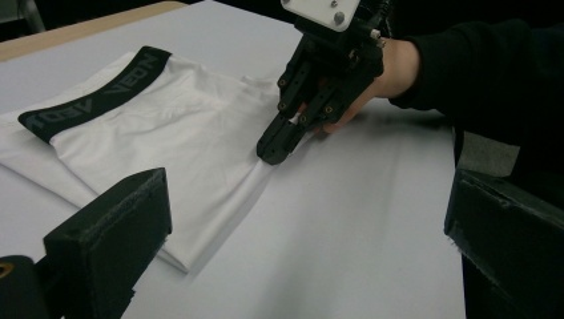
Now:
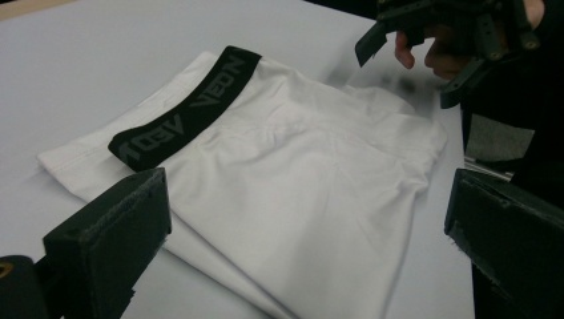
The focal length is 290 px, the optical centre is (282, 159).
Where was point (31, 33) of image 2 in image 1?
[70, 60]
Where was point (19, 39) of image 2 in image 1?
[61, 65]
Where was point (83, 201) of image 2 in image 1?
hidden
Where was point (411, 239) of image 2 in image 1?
[408, 237]
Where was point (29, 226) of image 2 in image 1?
hidden
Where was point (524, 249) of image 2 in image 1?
on the gripper
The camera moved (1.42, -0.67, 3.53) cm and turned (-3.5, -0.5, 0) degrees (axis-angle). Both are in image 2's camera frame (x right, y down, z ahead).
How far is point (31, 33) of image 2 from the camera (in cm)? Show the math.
In image 1: (70, 60)
Lens distortion: small
With the camera's turn undone = (70, 60) rotated by (3.5, 0.5, 0) degrees = (69, 40)
Shift in x = 69 - 31 = 38 px
Pixels from centre = 69 - 282 = -213 px
Depth = (focal length * move right - pixels from centre * move ahead) / shift = (290 * 1.42 - (-213) * 3.53) / 38 = (411.8 - (-751.89)) / 38 = 1163.69 / 38 = 30.6 cm
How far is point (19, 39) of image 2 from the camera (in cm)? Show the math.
In image 1: (61, 65)
Lens distortion: small
With the camera's turn undone = (61, 65) rotated by (3.5, 0.5, 0) degrees = (60, 46)
Shift in x = 60 - 19 = 41 px
Pixels from centre = 60 - 282 = -222 px
Depth = (focal length * move right - pixels from centre * move ahead) / shift = (290 * 1.42 - (-222) * 3.53) / 41 = (411.8 - (-783.66)) / 41 = 1195.46 / 41 = 29.2 cm
